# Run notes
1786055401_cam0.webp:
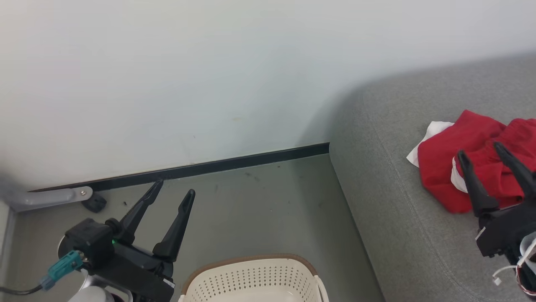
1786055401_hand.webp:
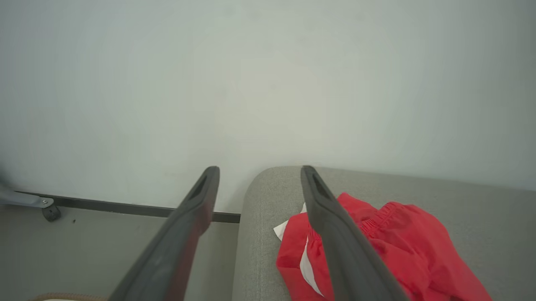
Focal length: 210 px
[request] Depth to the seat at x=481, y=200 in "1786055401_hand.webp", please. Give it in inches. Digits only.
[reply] 19.5
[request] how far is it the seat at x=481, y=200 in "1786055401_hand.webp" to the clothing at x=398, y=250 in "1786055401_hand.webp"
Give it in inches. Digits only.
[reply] 20.5
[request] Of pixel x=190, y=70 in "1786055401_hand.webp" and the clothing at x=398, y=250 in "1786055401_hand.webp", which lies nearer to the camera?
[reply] clothing at x=398, y=250 in "1786055401_hand.webp"
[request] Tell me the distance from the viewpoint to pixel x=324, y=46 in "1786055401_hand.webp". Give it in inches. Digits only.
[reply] 17.1
